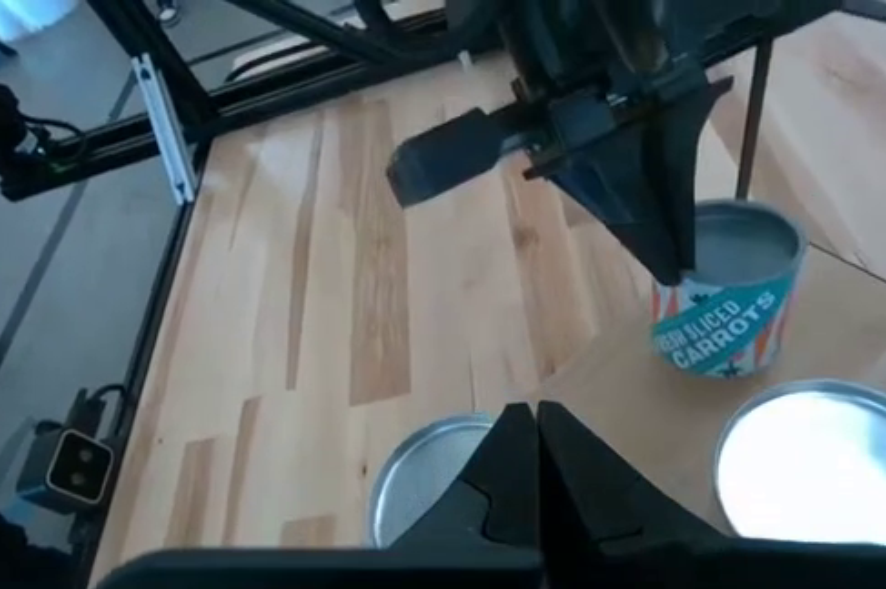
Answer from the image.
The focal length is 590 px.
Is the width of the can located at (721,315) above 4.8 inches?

nope

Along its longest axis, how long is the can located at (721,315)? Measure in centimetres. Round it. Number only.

8

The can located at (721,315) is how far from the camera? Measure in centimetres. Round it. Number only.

26

